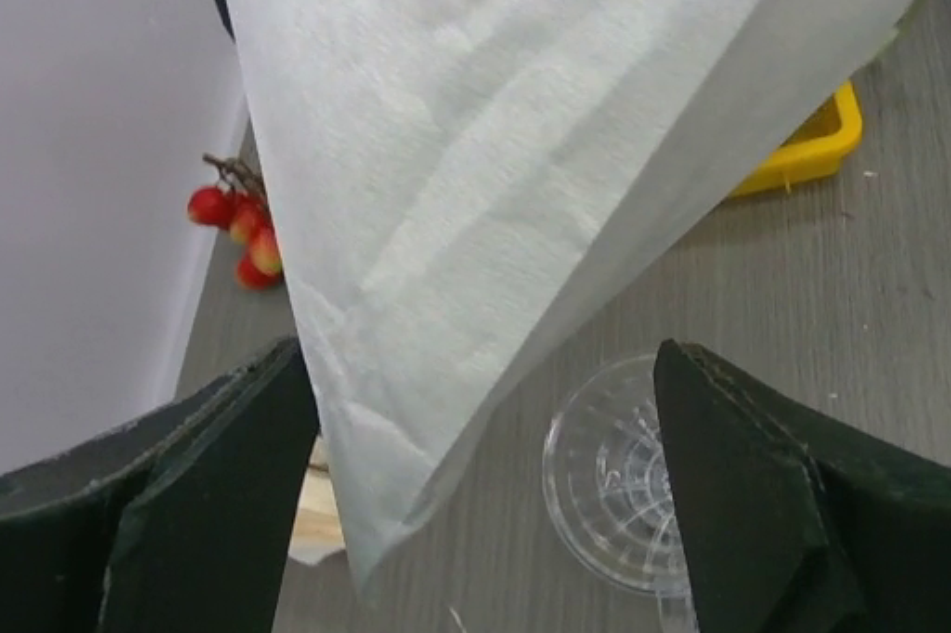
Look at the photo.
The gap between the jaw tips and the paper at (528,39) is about 7cm.
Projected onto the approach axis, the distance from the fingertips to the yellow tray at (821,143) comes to 27cm.
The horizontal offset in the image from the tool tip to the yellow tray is 20cm right.
